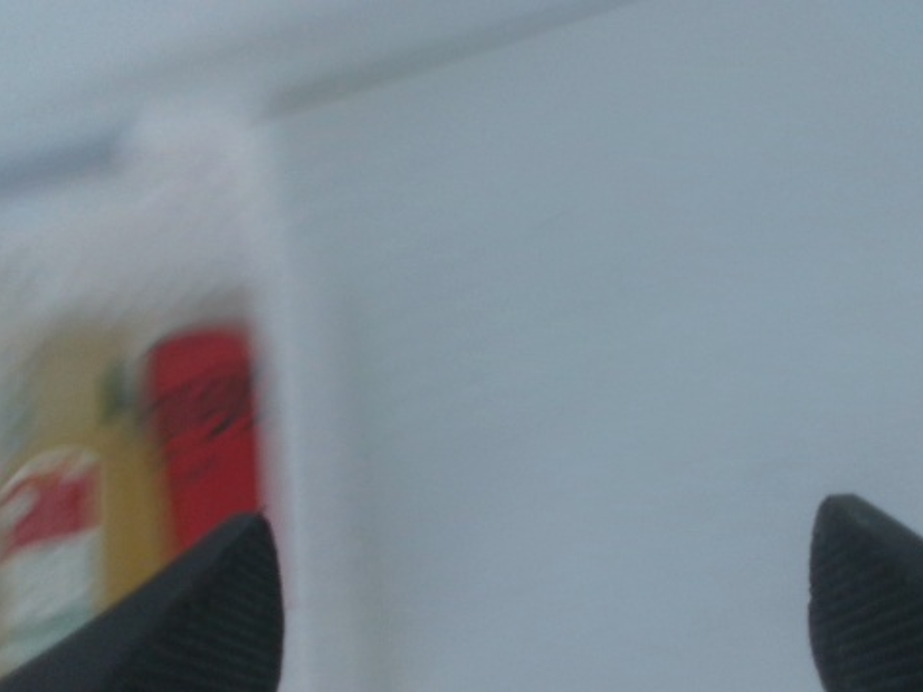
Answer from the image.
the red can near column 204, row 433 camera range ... 0.406 m
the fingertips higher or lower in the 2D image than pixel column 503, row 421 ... lower
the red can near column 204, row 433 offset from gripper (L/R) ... 0.148 m to the left
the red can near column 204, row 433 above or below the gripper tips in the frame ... above
